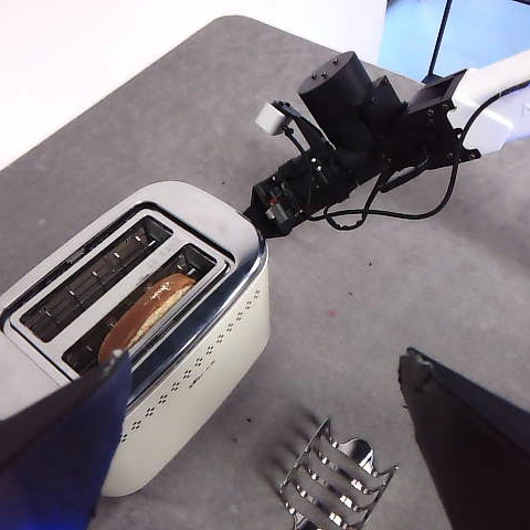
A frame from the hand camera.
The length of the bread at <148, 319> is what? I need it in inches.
Best guess, 3.8 inches.

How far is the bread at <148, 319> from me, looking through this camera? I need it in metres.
It's roughly 0.395 metres from the lens.

